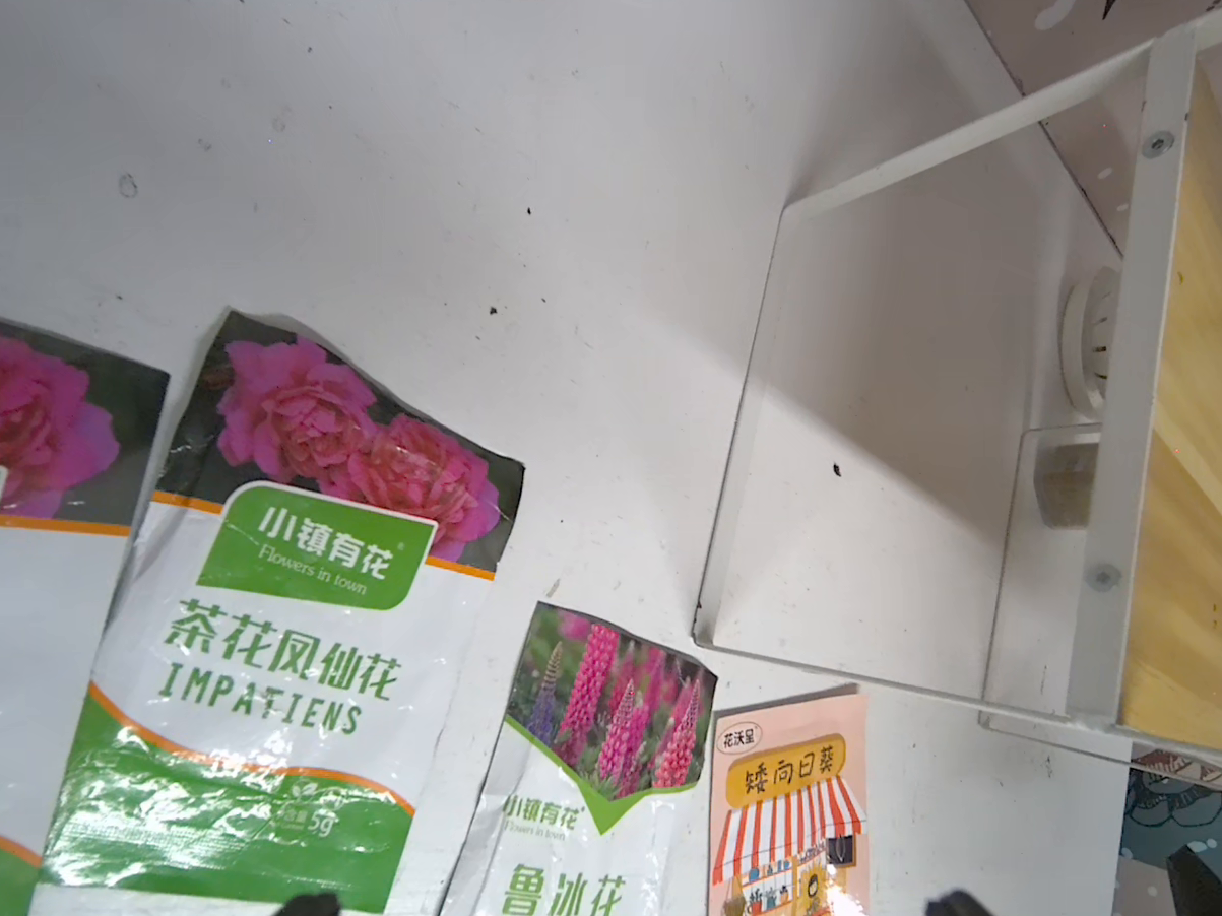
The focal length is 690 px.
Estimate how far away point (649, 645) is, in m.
0.287
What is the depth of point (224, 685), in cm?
19.2
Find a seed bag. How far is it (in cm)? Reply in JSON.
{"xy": [328, 523], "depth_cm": 20.6}
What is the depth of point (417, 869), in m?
0.230
